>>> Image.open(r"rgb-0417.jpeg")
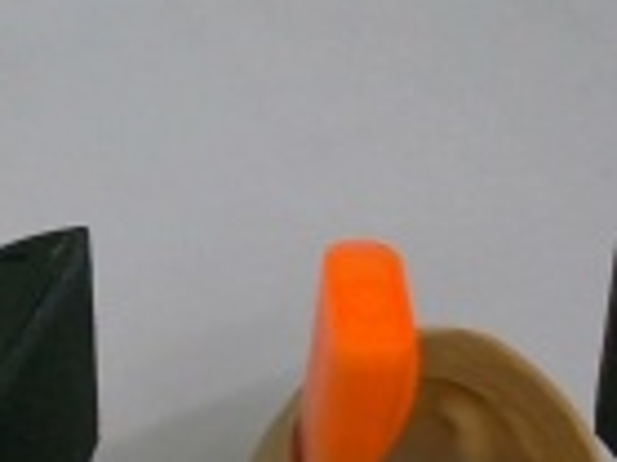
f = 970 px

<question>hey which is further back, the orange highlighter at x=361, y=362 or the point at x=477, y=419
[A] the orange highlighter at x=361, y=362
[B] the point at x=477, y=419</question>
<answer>B</answer>
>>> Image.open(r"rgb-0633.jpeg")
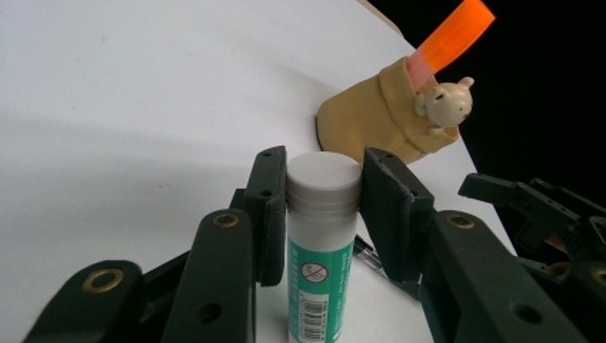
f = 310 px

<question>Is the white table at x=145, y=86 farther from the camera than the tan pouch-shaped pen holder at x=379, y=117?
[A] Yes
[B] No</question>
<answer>B</answer>
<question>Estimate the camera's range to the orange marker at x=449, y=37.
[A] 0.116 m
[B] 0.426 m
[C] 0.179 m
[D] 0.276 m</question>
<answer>C</answer>
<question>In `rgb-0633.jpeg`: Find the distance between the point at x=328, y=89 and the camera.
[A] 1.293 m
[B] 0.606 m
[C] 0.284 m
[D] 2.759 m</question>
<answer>C</answer>
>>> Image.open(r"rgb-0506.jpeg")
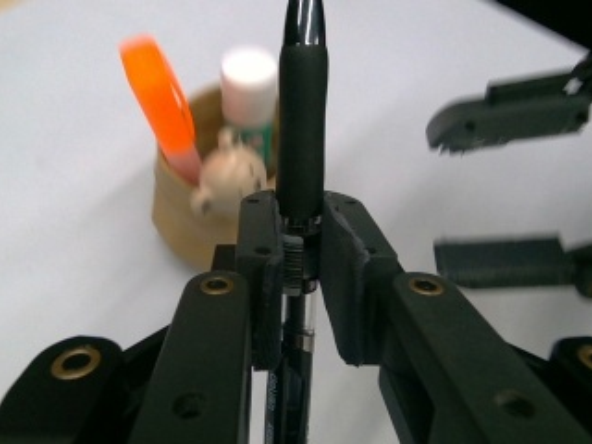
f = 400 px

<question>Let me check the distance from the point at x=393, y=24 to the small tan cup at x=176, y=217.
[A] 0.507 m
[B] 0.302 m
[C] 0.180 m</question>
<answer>B</answer>
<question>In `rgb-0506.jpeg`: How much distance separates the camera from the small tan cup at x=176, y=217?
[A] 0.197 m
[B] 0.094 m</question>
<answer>A</answer>
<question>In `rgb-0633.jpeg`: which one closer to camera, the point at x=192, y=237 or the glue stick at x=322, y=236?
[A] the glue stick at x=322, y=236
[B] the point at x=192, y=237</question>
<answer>A</answer>
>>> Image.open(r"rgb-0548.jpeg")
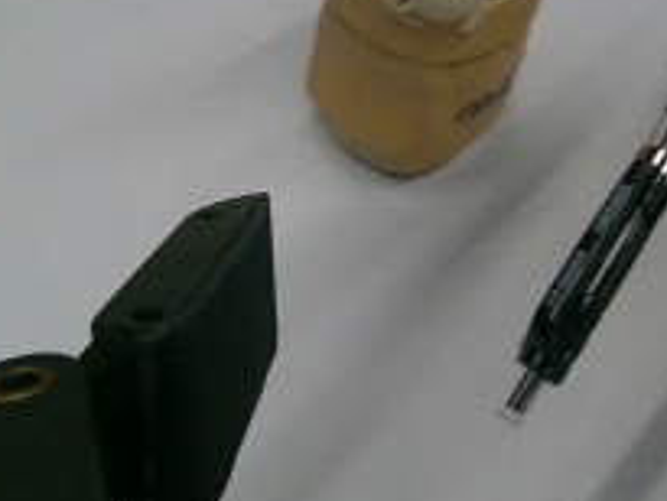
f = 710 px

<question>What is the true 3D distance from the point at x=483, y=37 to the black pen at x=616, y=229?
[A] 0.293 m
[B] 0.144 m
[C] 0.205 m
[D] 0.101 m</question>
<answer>D</answer>
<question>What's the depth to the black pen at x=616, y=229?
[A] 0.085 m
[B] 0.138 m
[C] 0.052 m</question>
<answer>B</answer>
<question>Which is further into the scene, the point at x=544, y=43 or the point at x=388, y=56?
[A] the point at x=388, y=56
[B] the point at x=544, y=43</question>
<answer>B</answer>
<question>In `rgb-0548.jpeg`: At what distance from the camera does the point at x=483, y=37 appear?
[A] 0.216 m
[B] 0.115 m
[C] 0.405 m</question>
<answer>A</answer>
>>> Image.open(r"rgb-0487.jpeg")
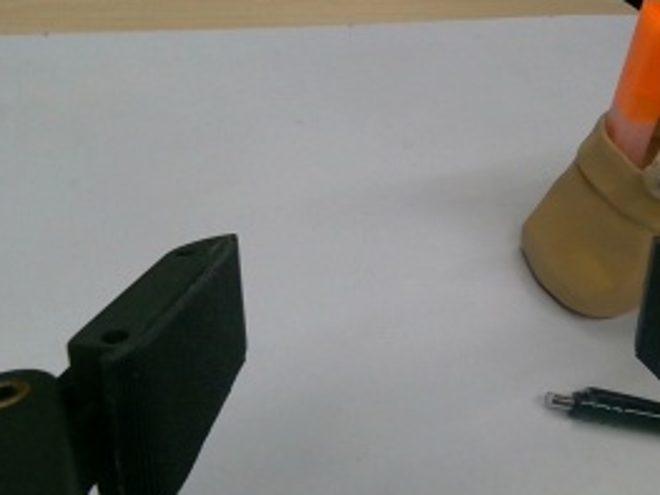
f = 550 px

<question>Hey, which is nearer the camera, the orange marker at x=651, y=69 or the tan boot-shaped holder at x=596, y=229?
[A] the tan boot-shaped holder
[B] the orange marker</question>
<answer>B</answer>
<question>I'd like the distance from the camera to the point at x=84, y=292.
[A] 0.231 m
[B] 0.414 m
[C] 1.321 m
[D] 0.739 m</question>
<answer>A</answer>
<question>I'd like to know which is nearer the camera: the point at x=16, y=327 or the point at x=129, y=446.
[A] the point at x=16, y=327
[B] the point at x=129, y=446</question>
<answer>B</answer>
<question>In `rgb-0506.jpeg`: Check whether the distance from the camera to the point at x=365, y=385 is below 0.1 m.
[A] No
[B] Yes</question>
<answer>A</answer>
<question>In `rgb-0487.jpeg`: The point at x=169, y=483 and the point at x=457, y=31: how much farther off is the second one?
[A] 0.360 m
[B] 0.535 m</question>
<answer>A</answer>
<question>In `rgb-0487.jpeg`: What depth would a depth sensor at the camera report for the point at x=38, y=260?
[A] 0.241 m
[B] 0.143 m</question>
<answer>A</answer>
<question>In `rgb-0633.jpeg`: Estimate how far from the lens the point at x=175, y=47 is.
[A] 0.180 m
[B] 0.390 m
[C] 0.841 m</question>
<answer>A</answer>
